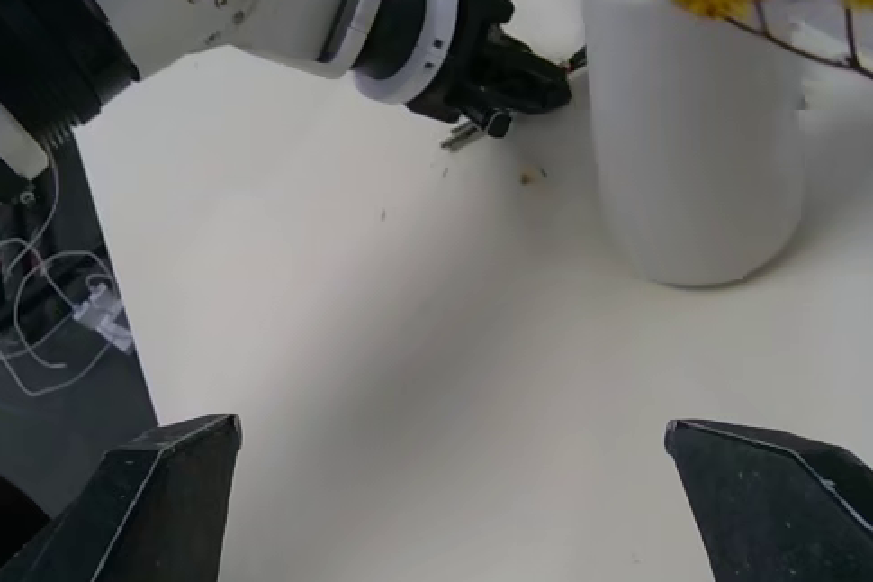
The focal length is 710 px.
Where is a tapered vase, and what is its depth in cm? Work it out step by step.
Pixel: (699, 154)
Edge pixels: (592, 115), (804, 101)
Size in pixels = sqrt((804 - 592)**2 + (115 - 101)**2) = 212 px
Actual size ~ 7.5 cm
Depth = focal length * actual size / size in pixels = 710 * 7.5 / 212 = 25.1 cm
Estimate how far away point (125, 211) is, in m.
0.50
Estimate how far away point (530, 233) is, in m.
0.36
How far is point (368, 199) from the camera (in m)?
0.41
